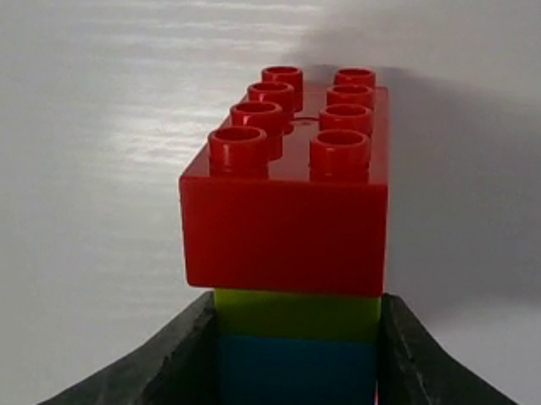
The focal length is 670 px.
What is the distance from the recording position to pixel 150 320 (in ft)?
0.663

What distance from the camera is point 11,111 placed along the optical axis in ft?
0.615

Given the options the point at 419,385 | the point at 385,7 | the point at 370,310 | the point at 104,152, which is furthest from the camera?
the point at 104,152

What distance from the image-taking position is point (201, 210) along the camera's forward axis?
106mm

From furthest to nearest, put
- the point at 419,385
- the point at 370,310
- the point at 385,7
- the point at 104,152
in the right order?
the point at 104,152
the point at 385,7
the point at 370,310
the point at 419,385

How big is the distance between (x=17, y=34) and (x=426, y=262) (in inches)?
4.78

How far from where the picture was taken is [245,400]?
0.129 m

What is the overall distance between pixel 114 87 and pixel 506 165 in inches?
3.98

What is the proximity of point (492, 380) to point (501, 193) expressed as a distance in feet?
0.183

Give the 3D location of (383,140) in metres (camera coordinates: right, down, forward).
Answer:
(0.021, -0.011, 0.123)

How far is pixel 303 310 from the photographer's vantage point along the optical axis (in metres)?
0.119

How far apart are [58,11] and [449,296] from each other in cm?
12.5

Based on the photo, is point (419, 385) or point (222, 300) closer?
point (419, 385)

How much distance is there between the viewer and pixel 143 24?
16.9 centimetres

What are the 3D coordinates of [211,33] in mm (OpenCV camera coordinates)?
(-14, -41, 165)

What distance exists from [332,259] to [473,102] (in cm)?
6.9

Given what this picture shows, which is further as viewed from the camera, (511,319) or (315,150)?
(511,319)

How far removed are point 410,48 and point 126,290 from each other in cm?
10.7

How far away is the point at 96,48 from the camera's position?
174 millimetres

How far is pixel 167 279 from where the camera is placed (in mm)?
195

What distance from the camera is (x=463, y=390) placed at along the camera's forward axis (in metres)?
0.088

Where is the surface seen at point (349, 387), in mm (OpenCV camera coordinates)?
(15, 35, 125)
